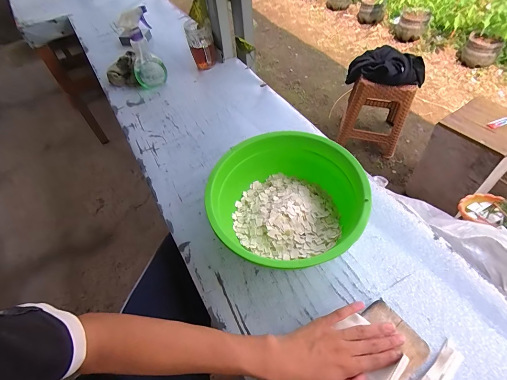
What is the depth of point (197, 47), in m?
0.833
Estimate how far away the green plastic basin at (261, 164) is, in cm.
49.6
